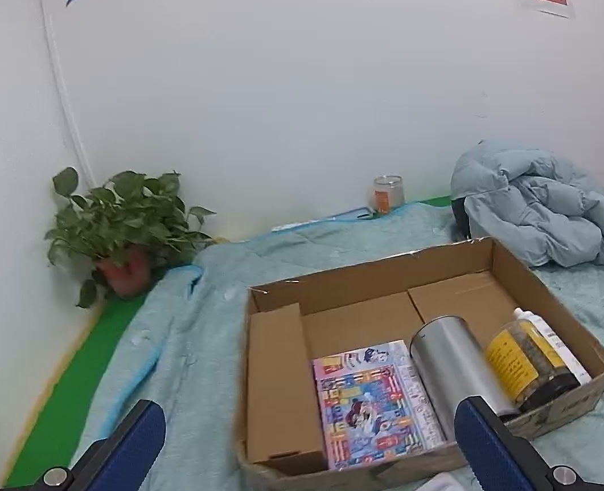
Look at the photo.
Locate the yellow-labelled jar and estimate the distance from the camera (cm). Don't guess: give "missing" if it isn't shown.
(525, 365), 32.1 cm
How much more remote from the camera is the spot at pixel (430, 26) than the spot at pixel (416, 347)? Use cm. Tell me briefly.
About 49.3 cm further away.
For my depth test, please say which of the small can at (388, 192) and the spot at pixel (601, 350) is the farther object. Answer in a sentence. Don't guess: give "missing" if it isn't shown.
The small can at (388, 192) is further away.
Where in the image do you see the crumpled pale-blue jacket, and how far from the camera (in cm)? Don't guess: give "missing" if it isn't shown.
(553, 215), 57.9 cm
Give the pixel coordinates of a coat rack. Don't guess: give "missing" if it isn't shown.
missing
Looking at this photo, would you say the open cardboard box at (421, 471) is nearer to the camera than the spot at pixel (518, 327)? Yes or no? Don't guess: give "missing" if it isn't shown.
Yes
